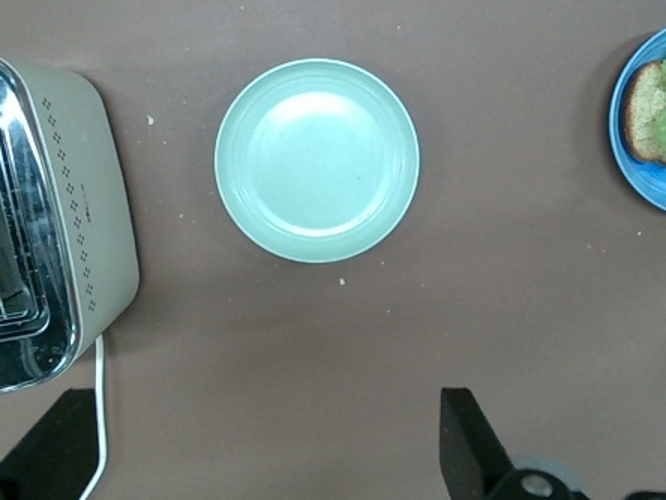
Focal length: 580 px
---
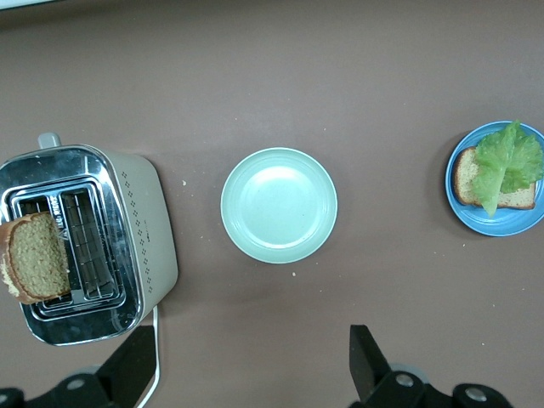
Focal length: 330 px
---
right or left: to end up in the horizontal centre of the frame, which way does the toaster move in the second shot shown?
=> right
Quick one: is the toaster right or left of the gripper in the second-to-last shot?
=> left
